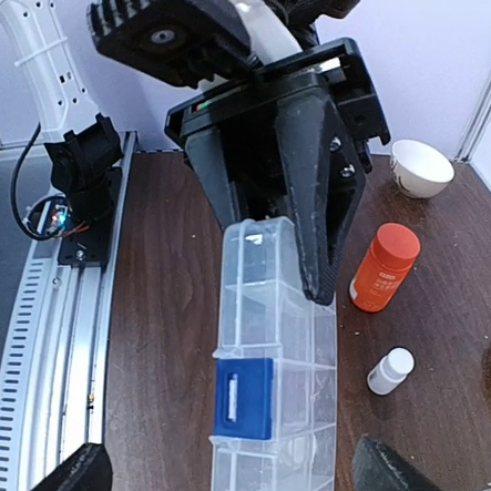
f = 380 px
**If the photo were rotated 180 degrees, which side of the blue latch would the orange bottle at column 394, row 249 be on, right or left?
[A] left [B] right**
A

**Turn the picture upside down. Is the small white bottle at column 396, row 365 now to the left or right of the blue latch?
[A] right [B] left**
B

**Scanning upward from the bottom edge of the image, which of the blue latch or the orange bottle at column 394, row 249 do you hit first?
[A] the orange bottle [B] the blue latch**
B

